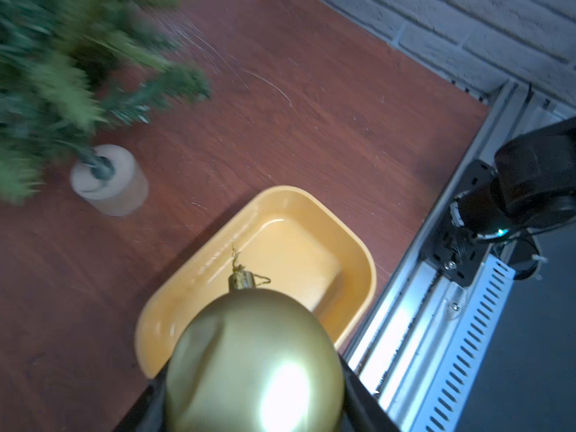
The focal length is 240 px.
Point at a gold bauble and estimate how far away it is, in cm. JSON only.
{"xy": [256, 374], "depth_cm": 6.4}
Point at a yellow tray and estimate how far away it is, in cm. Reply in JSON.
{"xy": [294, 243], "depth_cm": 33.8}
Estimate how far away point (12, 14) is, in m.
0.144
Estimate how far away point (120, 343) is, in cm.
29.0
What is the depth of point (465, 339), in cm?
31.3
